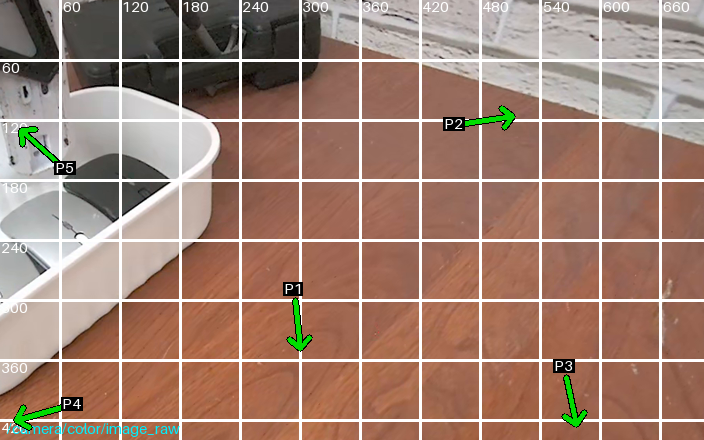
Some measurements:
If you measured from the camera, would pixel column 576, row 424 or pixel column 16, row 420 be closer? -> pixel column 16, row 420
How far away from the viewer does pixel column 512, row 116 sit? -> 20.2 inches
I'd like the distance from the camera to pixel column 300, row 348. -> 11.9 inches
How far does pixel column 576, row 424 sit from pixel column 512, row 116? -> 11.0 inches
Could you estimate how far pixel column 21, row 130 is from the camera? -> 11.2 inches
